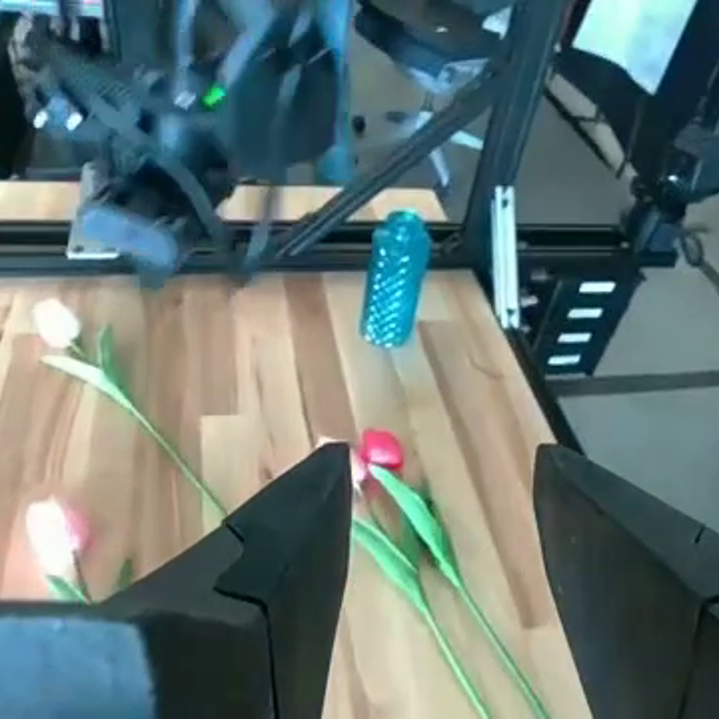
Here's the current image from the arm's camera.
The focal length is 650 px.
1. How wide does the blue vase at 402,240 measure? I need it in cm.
5 centimetres
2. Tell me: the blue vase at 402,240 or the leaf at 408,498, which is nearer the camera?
the leaf
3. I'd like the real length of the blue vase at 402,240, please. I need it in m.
0.14 metres
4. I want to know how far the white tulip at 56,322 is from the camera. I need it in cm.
58 centimetres
